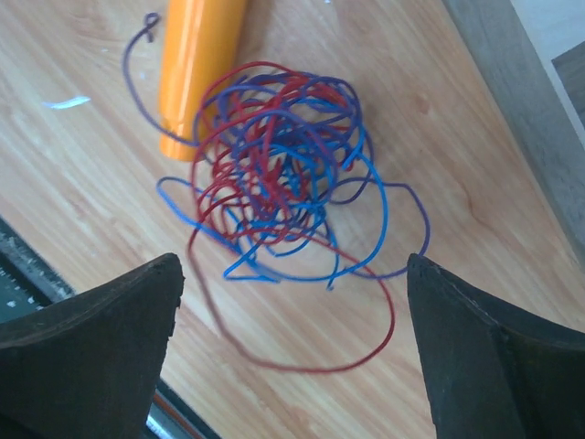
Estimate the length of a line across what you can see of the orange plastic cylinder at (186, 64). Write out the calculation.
Actual size ≈ 3.0 cm
Edges: (162, 61), (228, 71)
Apparent size = √((228 - 162)² + (71 - 61)²) = 67 px
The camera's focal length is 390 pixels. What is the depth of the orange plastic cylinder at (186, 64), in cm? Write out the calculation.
Distance from the camera = focal length × actual size / apparent size = 390 × 3.0 / 67 = 17.5 cm
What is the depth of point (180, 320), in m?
0.268
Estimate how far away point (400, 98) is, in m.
0.183
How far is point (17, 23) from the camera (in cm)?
21.9
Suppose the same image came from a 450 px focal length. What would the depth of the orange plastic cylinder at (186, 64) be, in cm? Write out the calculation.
Distance from the camera = focal length × actual size / apparent size = 450 × 3.0 / 67 = 20.1 cm
